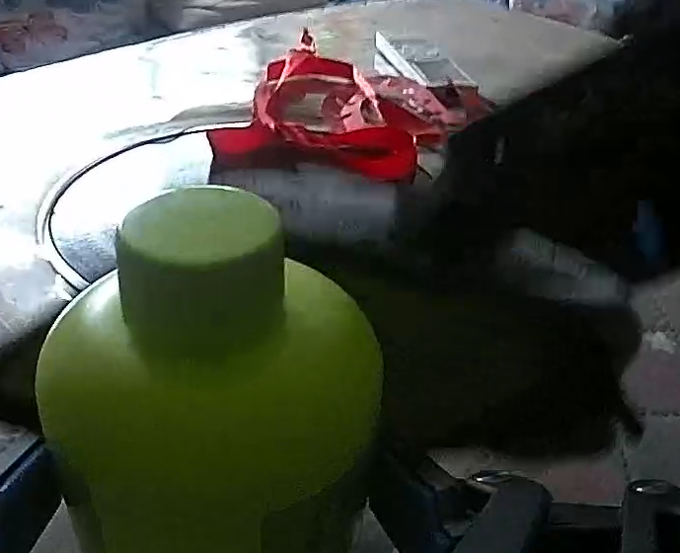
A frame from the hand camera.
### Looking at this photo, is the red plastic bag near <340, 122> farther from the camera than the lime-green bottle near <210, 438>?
yes

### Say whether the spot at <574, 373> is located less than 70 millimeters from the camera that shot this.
no

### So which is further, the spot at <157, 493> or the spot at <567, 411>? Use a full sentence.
Seen from the camera, of the spot at <157, 493> and the spot at <567, 411> the further one is the spot at <567, 411>.

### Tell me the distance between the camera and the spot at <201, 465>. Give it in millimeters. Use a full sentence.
In this image, the depth of the spot at <201, 465> is roughly 99 millimeters.

